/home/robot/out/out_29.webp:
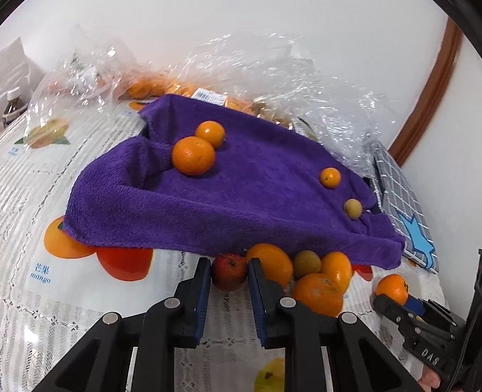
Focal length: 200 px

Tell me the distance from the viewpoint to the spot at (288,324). 0.068m
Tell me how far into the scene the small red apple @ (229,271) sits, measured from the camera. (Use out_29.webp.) 0.108m
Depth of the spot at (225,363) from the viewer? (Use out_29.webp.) 0.090m
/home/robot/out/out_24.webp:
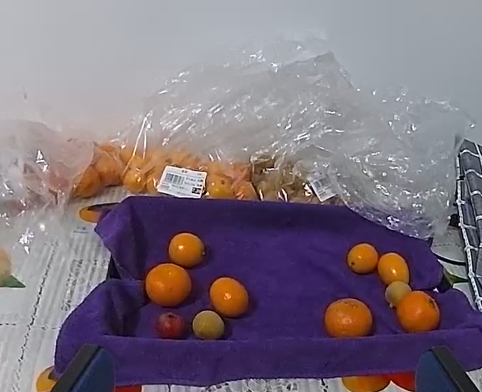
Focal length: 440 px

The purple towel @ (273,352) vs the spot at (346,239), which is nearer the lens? the purple towel @ (273,352)
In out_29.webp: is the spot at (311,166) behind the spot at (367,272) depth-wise yes
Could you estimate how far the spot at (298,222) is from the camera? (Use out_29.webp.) 0.150m
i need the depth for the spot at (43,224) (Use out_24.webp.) 0.448m
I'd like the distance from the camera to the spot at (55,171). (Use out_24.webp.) 0.471m
